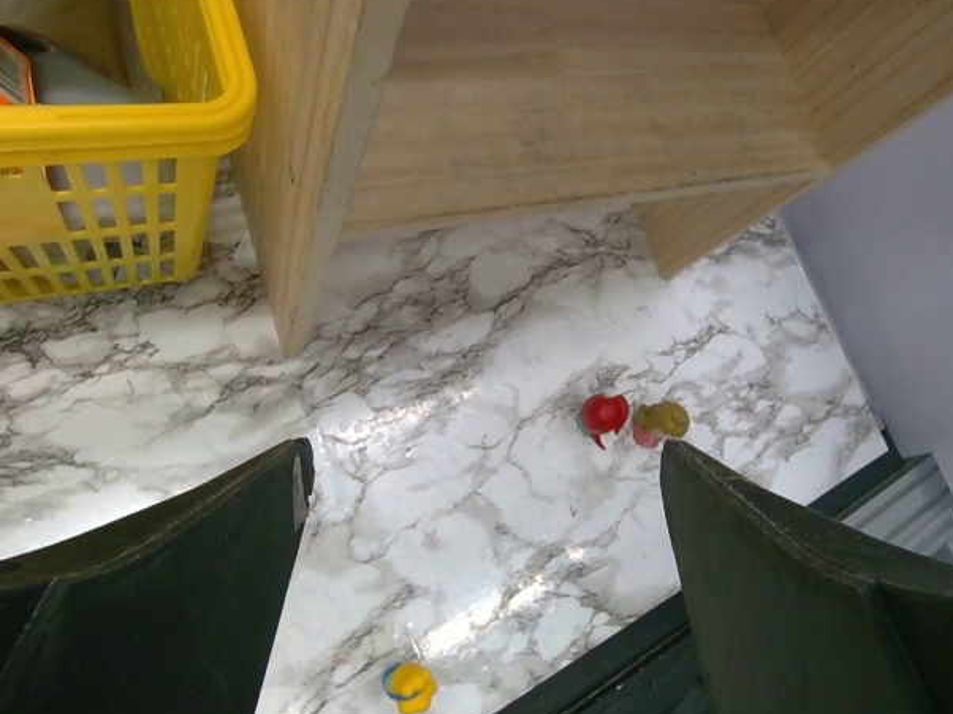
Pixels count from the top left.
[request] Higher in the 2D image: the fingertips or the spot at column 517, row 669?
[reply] the fingertips
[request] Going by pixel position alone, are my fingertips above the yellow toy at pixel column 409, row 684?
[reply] yes
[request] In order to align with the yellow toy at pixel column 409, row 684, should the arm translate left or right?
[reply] left
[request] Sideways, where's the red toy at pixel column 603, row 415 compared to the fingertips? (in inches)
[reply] right by 3.4
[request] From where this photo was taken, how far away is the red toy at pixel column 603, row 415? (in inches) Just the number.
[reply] 20.8
